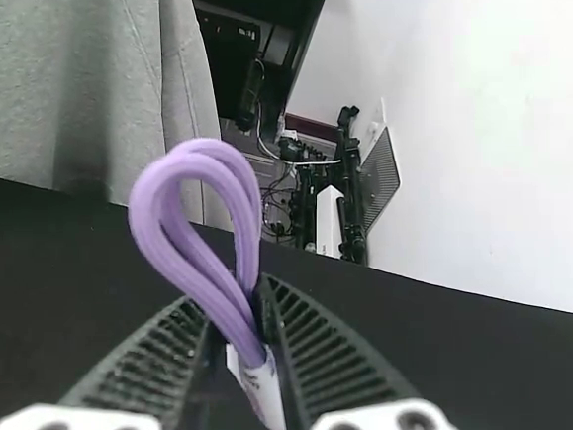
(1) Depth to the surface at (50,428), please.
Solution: 7.6 centimetres
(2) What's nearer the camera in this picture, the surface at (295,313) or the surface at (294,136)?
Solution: The surface at (295,313)
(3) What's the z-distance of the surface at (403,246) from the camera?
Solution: 115.4 centimetres
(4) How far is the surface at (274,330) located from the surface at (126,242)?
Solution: 38.8 centimetres
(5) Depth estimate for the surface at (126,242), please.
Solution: 46.2 centimetres
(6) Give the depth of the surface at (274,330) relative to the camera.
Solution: 11.0 centimetres
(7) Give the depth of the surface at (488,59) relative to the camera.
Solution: 95.7 centimetres
